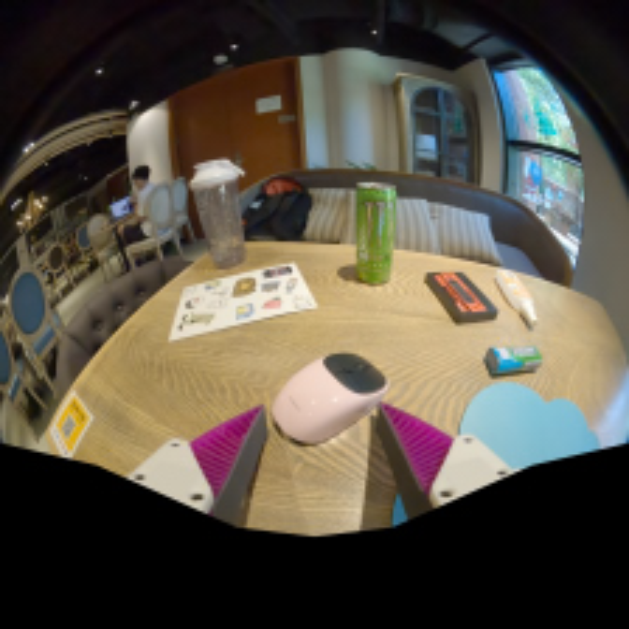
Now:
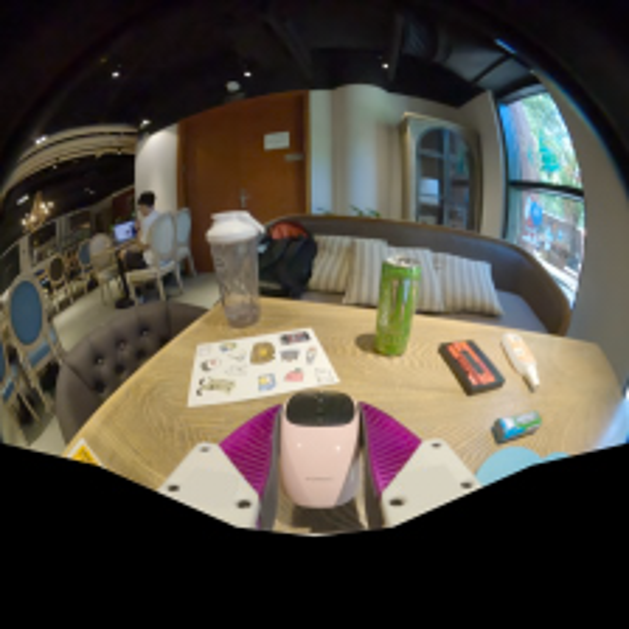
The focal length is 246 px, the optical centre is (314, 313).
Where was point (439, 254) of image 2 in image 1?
[435, 203]
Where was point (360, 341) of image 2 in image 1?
[343, 271]
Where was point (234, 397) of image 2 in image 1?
[212, 327]
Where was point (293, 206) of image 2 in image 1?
[288, 164]
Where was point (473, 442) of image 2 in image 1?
[462, 371]
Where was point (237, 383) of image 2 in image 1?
[217, 315]
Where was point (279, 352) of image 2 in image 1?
[260, 285]
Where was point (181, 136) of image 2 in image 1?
[171, 110]
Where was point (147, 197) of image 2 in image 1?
[141, 171]
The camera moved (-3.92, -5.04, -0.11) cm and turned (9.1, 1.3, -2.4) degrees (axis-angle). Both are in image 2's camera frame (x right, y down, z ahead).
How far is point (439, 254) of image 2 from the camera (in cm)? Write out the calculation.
Match in image 1: (435, 203)
Lens distortion: too large to triangulate
Depth ≈ 121.1 cm
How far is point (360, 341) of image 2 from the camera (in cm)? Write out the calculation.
Match in image 1: (343, 271)
Lens distortion: small
With the camera's turn undone = (343, 271) rotated by (-9.1, -1.3, 2.4) degrees = (338, 312)
Disparity in y = 312 - 341 = -29 px
Pixels from centre = 312 - 313 = -1 px
Depth = (focal length × move down - pixels from centre × move ahead) / disparity = (246 × (-5.04) - (-1) × (-0.11)) / (-29) = (-1239.84 - 0.11) / (-29) = -1239.95 / (-29) = 42.8 cm
